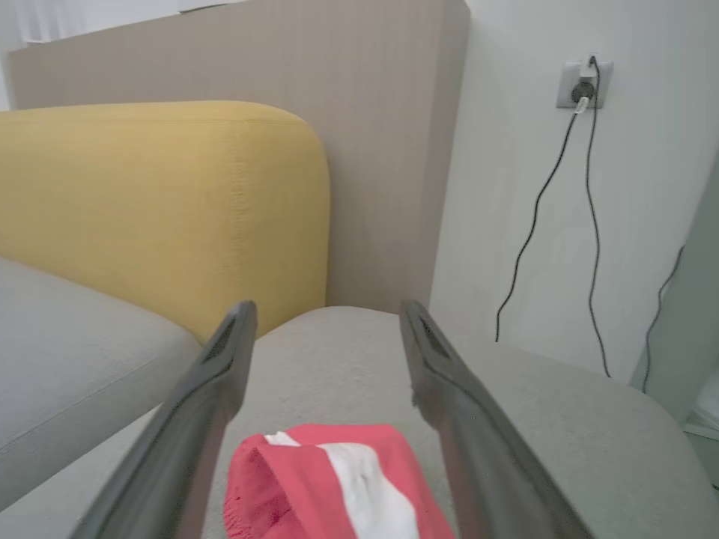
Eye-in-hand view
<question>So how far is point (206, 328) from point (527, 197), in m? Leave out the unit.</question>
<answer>0.760</answer>
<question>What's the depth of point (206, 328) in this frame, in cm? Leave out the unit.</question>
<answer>60.4</answer>
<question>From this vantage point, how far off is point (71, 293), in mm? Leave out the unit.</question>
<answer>601</answer>
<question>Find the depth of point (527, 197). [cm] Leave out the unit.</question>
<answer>89.0</answer>
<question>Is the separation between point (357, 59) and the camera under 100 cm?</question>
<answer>Yes</answer>
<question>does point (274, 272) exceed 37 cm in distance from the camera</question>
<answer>Yes</answer>
